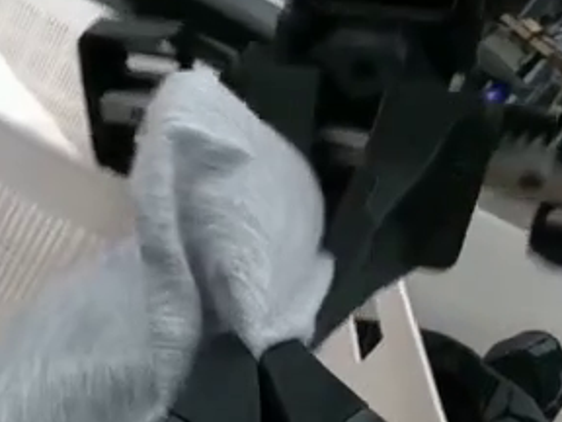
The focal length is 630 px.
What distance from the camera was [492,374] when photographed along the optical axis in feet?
1.42

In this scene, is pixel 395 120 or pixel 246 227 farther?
pixel 395 120

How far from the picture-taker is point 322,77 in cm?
19.0

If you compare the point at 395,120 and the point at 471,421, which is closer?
the point at 395,120

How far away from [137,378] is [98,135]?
14.2cm

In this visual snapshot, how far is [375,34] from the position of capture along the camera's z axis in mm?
202

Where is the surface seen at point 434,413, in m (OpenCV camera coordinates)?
(0.069, 0.093, 0.300)

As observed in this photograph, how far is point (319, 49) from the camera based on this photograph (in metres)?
0.20

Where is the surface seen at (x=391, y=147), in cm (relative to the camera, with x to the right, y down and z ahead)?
(2.8, -1.6, 17.3)

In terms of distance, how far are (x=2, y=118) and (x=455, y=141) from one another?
150 mm

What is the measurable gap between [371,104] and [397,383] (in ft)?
0.61

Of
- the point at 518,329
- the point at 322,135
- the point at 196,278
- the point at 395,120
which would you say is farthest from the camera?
the point at 518,329

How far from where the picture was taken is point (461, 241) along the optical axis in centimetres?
19.7

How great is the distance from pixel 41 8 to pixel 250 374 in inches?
18.68

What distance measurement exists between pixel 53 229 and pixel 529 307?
1.597ft

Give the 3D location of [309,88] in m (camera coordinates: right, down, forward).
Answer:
(0.007, -0.034, 0.184)

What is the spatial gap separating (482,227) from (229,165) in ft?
1.59

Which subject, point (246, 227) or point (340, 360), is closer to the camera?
point (246, 227)

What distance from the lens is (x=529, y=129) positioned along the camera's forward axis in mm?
199

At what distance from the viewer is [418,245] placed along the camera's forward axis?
19.3 centimetres

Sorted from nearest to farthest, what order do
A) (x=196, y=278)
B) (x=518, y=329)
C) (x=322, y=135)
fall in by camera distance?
(x=196, y=278) → (x=322, y=135) → (x=518, y=329)

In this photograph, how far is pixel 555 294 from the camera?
1.970 ft

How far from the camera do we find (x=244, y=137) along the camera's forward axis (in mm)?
127
